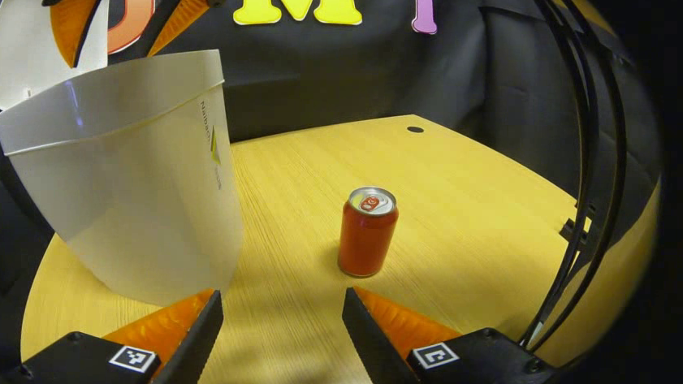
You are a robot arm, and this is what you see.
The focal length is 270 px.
<question>which one closer to camera, the point at (x=248, y=223) or the point at (x=407, y=165)?</question>
<answer>The point at (x=248, y=223)</answer>
<question>I need to know which is nearer the camera, the point at (x=447, y=215) or the tabletop at pixel (x=465, y=192).</question>
<answer>The point at (x=447, y=215)</answer>
<question>Range to the upright pop can at pixel (x=367, y=231)? No need to be exact. Don't use digits.</question>
<answer>Twenty-six centimetres</answer>
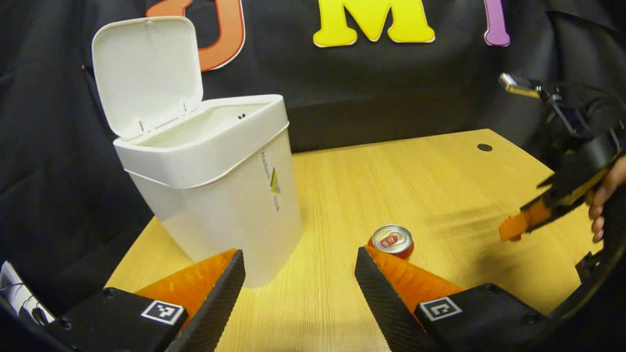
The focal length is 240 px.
<question>which one closer to camera, the open bin at pixel (x=214, y=179) or the point at (x=379, y=297)?</question>
<answer>The point at (x=379, y=297)</answer>
<question>I need to know which is nearer the camera, the point at (x=479, y=20) or the point at (x=489, y=233).</question>
<answer>The point at (x=489, y=233)</answer>
<question>Range to the point at (x=394, y=303)? No need to be exact. Don't use digits.</question>
<answer>Nine centimetres</answer>
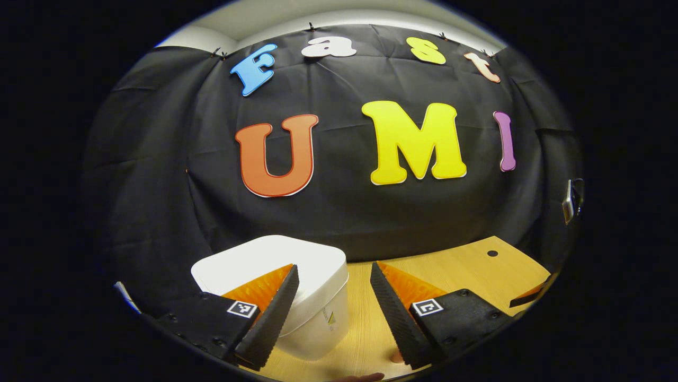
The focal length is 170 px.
<question>which one closer to camera, the point at (x=346, y=90) or the white garbage bin at pixel (x=318, y=297)?</question>
<answer>The white garbage bin at pixel (x=318, y=297)</answer>
<question>I need to know which is nearer the camera, the point at (x=329, y=321) or the point at (x=236, y=204).</question>
<answer>The point at (x=329, y=321)</answer>
<question>Range to the point at (x=314, y=157)? No need to be exact. Don't use digits.</question>
<answer>Fifty centimetres</answer>
